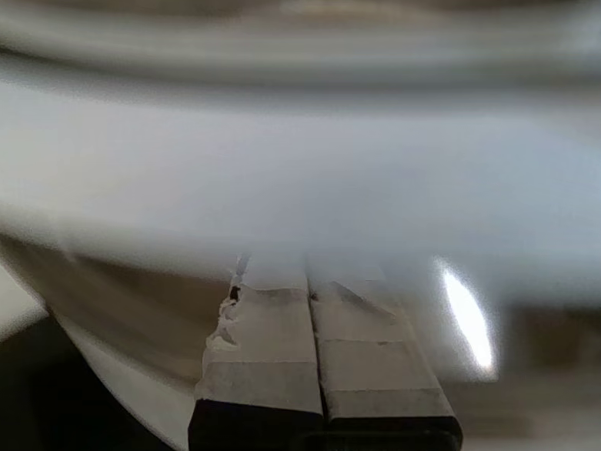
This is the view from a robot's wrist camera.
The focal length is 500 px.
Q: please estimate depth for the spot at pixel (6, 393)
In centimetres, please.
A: About 20.3 centimetres from the camera.
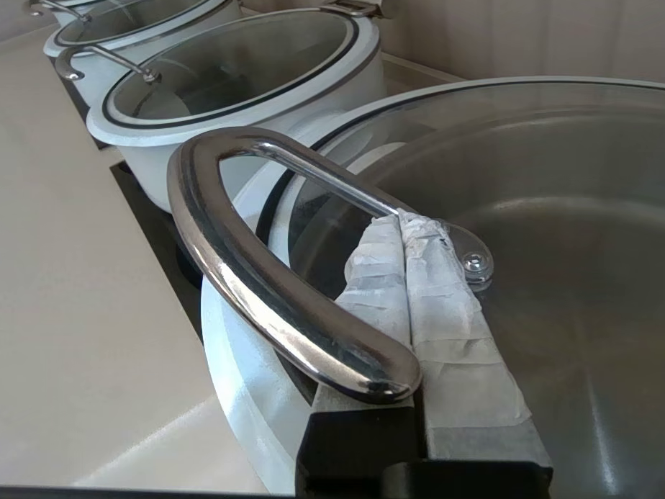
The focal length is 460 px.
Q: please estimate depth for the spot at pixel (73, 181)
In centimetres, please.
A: About 67.4 centimetres from the camera.
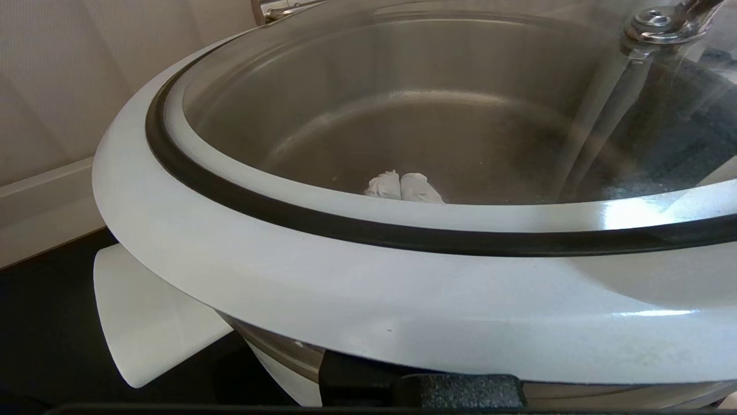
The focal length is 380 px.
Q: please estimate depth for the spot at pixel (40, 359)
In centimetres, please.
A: About 23.7 centimetres from the camera.
